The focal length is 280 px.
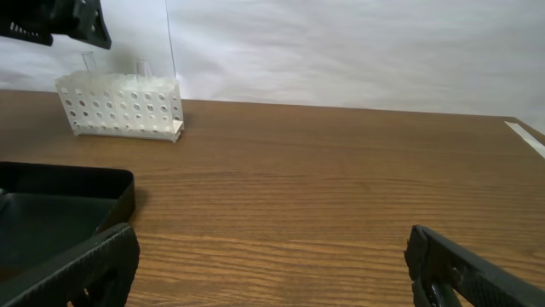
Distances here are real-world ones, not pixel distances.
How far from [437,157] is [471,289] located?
47.4cm

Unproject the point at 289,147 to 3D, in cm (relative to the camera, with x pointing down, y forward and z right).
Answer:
(-1.4, 47.8, 3.0)

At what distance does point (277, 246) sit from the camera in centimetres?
30.4

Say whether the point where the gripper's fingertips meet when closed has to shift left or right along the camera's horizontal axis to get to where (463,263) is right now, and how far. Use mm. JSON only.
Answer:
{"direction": "right", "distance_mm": 51}

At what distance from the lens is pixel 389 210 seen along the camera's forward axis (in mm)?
362

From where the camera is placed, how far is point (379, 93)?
2.020 feet

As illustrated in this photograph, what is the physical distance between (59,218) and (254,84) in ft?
1.393

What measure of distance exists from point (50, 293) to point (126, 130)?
457 millimetres

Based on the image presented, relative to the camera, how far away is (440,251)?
81 millimetres

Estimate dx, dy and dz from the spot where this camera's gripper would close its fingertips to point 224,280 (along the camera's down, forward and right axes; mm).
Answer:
(89, 167, -45)

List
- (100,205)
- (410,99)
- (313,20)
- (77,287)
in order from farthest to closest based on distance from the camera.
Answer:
(410,99), (313,20), (100,205), (77,287)

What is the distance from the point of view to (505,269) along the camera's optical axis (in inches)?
11.61

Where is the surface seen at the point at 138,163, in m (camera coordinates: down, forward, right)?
(0.011, 0.417, -0.199)

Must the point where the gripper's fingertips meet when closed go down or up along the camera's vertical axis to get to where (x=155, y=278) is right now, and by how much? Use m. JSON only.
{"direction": "down", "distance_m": 0.086}

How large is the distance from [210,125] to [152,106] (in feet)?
0.375

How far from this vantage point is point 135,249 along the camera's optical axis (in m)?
0.099

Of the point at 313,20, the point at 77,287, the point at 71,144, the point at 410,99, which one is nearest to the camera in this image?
the point at 77,287

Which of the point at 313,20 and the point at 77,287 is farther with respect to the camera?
the point at 313,20

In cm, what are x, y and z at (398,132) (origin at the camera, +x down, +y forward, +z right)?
(-4.7, 55.0, 25.2)

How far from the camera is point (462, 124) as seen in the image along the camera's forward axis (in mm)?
597

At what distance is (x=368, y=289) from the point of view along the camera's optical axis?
0.267 meters

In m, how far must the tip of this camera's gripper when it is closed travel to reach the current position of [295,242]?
0.223

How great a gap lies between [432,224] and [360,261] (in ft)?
0.391

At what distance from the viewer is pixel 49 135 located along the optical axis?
470 millimetres

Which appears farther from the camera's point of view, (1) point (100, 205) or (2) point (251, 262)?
(1) point (100, 205)

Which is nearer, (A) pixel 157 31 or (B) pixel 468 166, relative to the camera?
(B) pixel 468 166

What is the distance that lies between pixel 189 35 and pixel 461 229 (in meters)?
0.562
